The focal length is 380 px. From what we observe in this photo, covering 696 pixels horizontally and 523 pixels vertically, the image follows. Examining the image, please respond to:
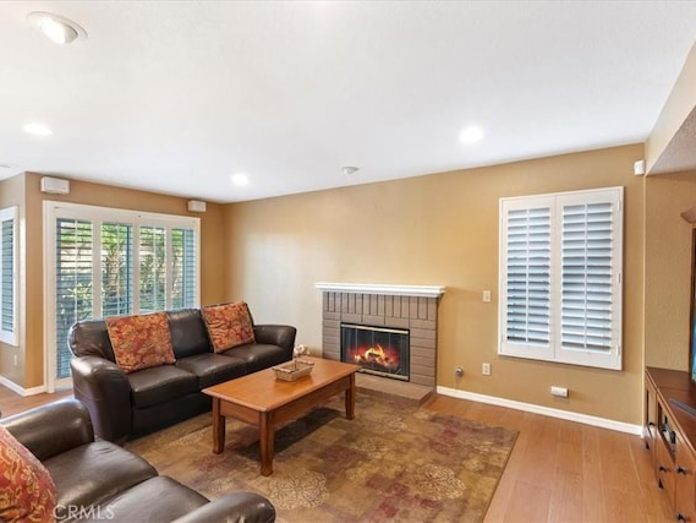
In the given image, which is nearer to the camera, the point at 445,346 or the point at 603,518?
the point at 603,518

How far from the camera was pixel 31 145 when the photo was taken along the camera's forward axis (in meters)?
3.13

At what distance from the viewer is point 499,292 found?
12.6ft

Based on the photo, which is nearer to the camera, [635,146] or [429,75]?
[429,75]

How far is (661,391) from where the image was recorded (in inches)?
98.4

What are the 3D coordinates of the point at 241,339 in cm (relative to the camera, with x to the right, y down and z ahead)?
(-123, 90, 430)

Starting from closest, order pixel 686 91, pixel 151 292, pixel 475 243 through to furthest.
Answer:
pixel 686 91
pixel 475 243
pixel 151 292

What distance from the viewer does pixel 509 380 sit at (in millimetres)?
3808

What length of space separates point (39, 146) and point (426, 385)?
4335 millimetres

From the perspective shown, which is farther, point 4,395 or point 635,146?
point 4,395

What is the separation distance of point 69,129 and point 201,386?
7.70 feet

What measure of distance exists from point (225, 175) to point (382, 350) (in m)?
2.76

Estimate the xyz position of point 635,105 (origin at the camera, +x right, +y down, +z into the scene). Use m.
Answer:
(1.85, -1.00, 2.50)

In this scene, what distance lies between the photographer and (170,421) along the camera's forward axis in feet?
10.6

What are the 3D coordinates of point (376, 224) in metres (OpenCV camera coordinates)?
(0.34, -0.45, 4.69)

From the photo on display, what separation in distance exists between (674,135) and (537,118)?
2.53 ft

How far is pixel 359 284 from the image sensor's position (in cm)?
469

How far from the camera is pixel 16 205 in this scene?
13.6ft

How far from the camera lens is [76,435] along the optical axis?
1.92 m

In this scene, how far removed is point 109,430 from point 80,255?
2.53 meters

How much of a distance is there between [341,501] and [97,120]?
302 centimetres

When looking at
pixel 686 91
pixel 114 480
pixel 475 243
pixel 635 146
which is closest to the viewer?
pixel 114 480

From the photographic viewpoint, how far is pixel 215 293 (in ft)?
20.4
